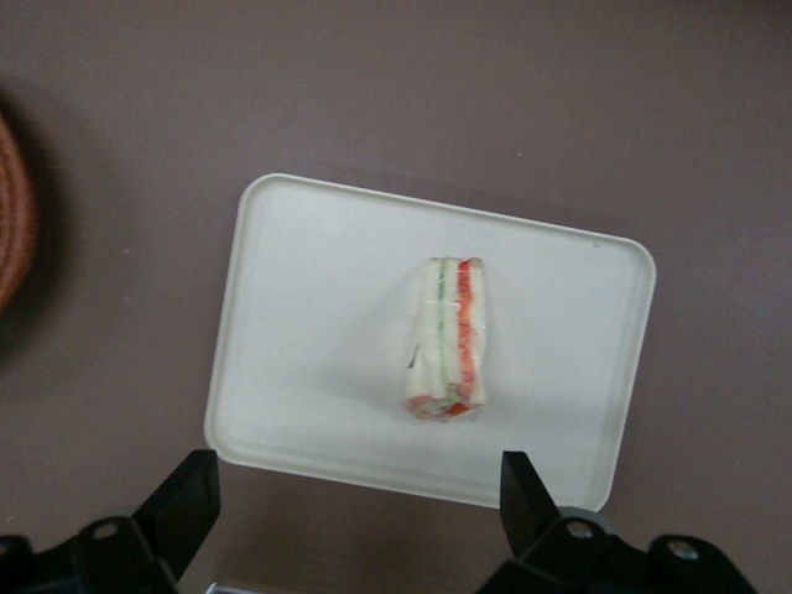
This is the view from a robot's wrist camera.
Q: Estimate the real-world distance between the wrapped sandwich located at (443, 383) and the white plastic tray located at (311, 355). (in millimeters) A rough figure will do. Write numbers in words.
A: one hundred twenty-two millimetres
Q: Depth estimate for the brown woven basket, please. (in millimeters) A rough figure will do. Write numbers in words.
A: three hundred seventy-six millimetres
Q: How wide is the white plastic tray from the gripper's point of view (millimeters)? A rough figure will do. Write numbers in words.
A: two hundred sixty-six millimetres
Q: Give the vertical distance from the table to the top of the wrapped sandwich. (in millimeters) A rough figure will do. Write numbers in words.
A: twenty-one millimetres
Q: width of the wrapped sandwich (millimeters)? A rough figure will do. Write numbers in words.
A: sixty-three millimetres
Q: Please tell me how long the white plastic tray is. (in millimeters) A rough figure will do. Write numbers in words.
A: three hundred eighty-one millimetres
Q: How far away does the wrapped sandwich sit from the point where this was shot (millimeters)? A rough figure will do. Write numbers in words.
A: four hundred twenty-three millimetres
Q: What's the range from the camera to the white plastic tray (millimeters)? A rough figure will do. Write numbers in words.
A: four hundred thirty-five millimetres
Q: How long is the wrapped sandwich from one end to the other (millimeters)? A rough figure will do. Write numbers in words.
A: one hundred forty-six millimetres
